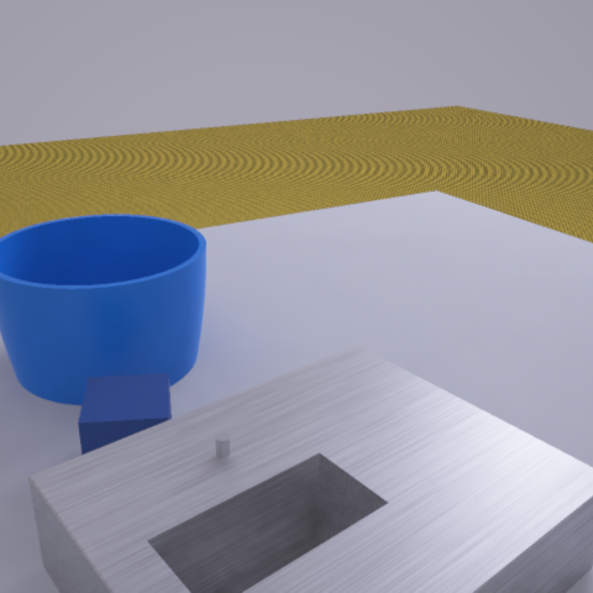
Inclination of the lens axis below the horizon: 24°
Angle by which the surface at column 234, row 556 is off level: 90°
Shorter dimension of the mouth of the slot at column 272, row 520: 1 inch
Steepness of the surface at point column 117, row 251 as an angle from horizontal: 86°
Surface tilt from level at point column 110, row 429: 90°
